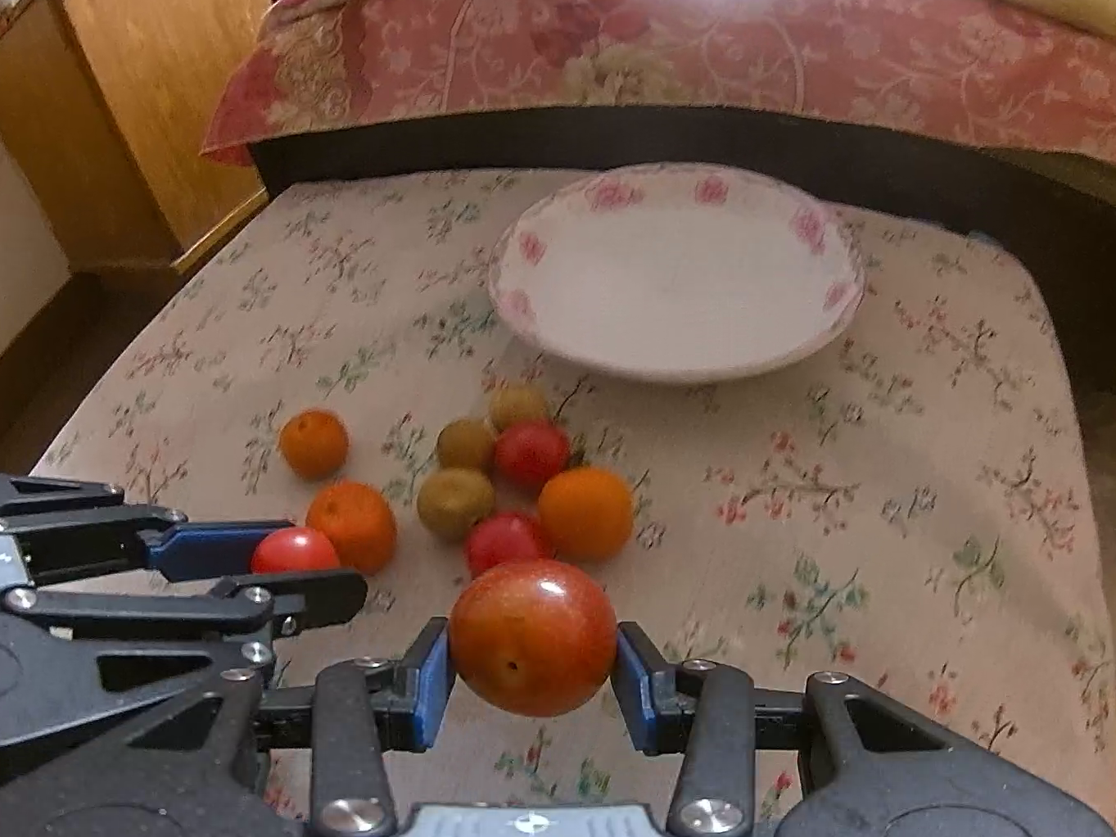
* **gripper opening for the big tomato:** 36mm
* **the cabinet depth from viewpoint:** 580mm
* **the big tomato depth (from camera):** 122mm
